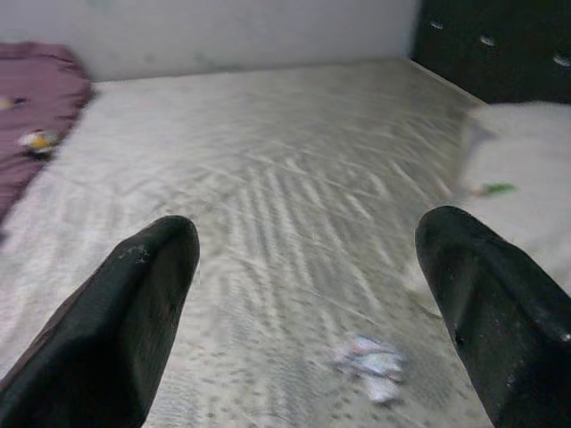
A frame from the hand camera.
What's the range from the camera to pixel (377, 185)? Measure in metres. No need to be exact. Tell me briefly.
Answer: In camera coordinates, pixel (377, 185) has a depth of 0.77m.
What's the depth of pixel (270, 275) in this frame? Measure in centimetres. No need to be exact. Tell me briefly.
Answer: Pixel (270, 275) lies at roughly 57cm from the camera.
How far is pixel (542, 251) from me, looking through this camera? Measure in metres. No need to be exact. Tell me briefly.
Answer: Pixel (542, 251) appears at a camera distance of 0.43m.
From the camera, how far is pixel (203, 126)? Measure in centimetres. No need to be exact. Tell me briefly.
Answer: From the lens, pixel (203, 126) is about 101cm away.
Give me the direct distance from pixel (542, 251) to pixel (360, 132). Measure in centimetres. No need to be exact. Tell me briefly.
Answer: Between pixel (542, 251) and pixel (360, 132), the distance is 61cm.
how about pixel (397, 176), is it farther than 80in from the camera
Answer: No
